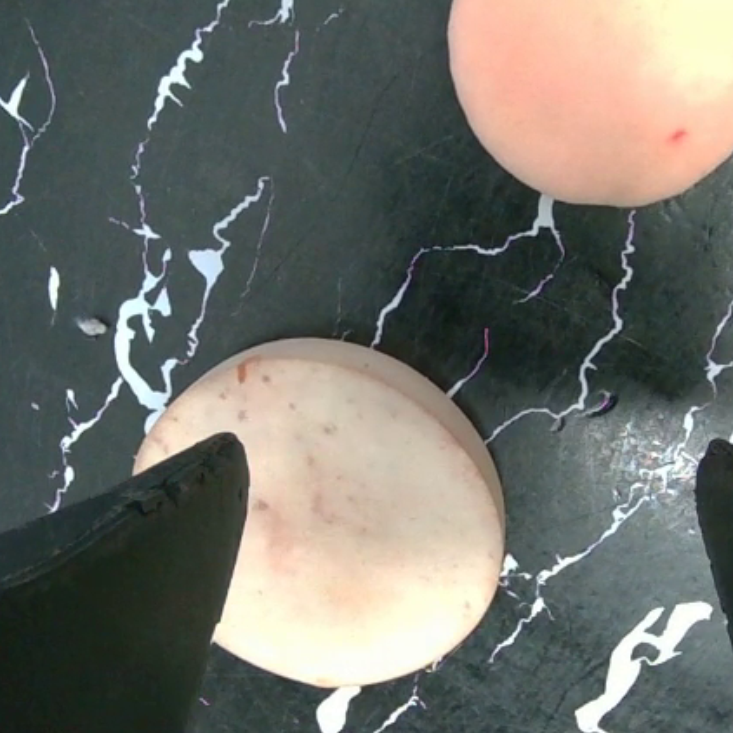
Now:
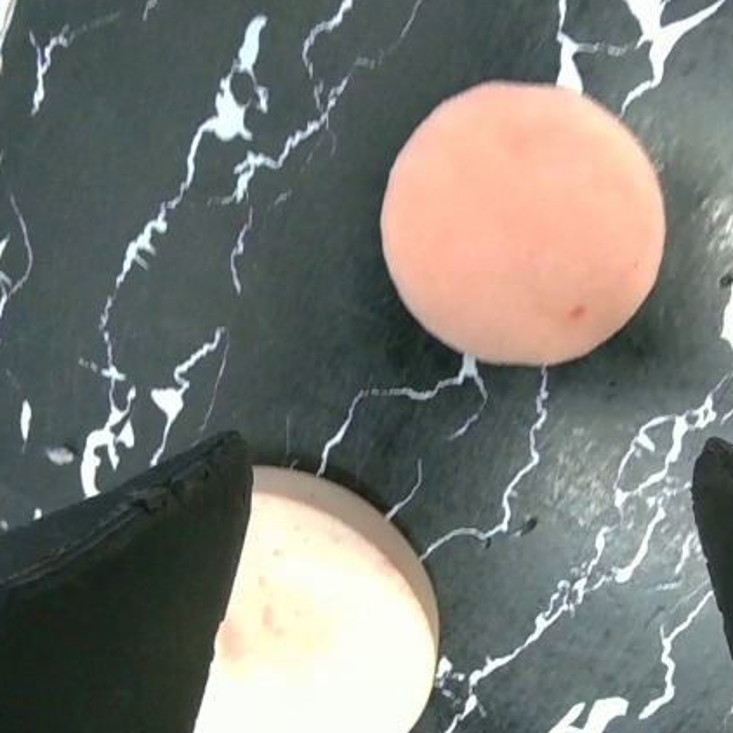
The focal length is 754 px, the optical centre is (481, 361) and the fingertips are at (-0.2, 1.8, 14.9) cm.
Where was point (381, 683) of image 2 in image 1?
[437, 584]
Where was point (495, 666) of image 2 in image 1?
[566, 564]
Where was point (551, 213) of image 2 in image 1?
[651, 10]
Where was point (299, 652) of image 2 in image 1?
[352, 544]
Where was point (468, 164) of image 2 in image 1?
out of view
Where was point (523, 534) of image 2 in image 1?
[602, 413]
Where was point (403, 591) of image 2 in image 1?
[465, 479]
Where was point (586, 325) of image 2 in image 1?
[686, 154]
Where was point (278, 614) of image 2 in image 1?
[330, 499]
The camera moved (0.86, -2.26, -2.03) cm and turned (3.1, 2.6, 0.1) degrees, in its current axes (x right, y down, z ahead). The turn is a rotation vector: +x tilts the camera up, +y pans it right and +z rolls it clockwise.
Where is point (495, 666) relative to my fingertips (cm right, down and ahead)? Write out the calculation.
Match in image 1: (566, 564)
Lens distortion: small
Without the rotation = (566, 564) rotated by (-3.1, -2.6, -0.1) degrees = (533, 607)
Shift in y = 607 - 666 = -59 px
Pixels from centre = 607 - 361 = 246 px
Depth = (focal length * move down - pixels from centre * move ahead) / shift = (754 * (-2.26) - 246 * (-2.03)) / (-59) = (-1704.04 - (-499.38)) / (-59) = -1204.66 / (-59) = 20.4 cm
Right of the camera = (x - centre x) * depth / focal length = (495 - 481) * 20.4 / 754 = 0.4 cm
Down from the camera = (y - centre y) * depth / focal length = (666 - 361) * 20.4 / 754 = 8.3 cm
From the fingertips = (right, down, depth) - fingertips = (0.4, 8.3, 20.4) - (-0.2, 1.8, 14.9) = (0.6, 6.5, 5.5) cm
Would closing now pinch that exact spot? no
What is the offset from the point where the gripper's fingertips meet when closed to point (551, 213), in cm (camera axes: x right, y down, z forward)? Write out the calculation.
Match in image 1: (651, 10)
Lens distortion: small
Without the rotation = (651, 10) rotated by (-3.1, -2.6, -0.1) degrees = (611, 61)
Shift in y = 61 - 213 = -152 px
Pixels from centre = 61 - 361 = -300 px
Depth = (focal length * move down - pixels from centre * move ahead) / shift = (754 * (-2.26) - (-300) * (-2.03)) / (-152) = (-1704.04 - 609) / (-152) = -2313.04 / (-152) = 15.2 cm
Right of the camera = (x - centre x) * depth / focal length = (551 - 481) * 15.2 / 754 = 1.4 cm
Down from the camera = (y - centre y) * depth / focal length = (213 - 361) * 15.2 / 754 = -3.0 cm
From the fingertips = (right, down, depth) - fingertips = (1.4, -3.0, 15.2) - (-0.2, 1.8, 14.9) = (1.6, -4.8, 0.3) cm
Would closing now pinch that exact spot? no
